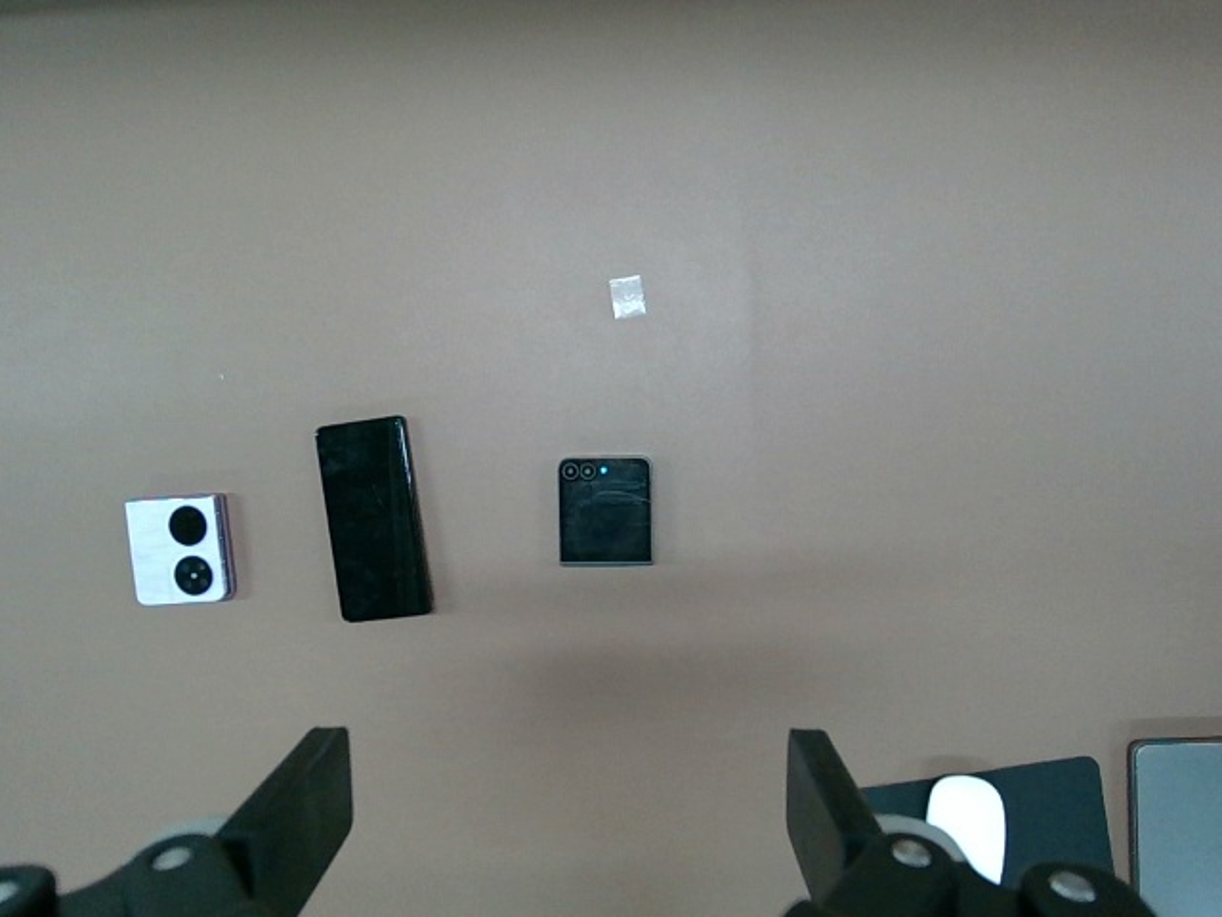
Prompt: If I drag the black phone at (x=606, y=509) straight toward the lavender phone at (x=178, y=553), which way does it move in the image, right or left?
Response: Left.

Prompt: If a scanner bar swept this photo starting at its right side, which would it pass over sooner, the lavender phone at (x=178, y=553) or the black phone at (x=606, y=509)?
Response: The black phone.

